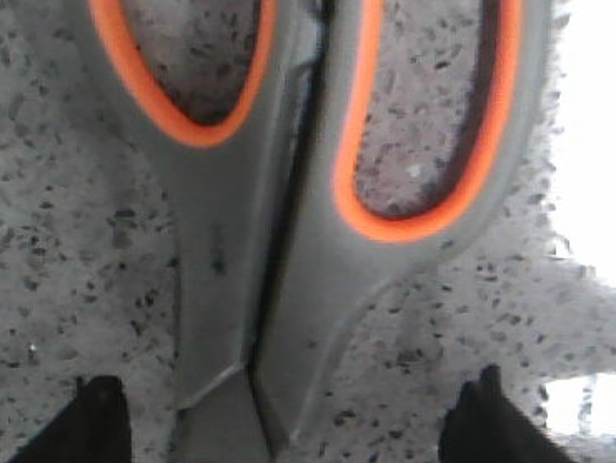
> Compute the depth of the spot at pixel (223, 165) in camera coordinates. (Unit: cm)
13.1 cm
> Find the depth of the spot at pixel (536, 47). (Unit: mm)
126 mm
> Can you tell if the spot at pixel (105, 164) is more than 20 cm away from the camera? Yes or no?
No
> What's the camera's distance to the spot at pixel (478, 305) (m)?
0.143 m
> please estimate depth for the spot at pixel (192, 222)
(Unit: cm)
13.5 cm
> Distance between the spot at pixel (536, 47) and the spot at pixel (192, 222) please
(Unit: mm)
61 mm
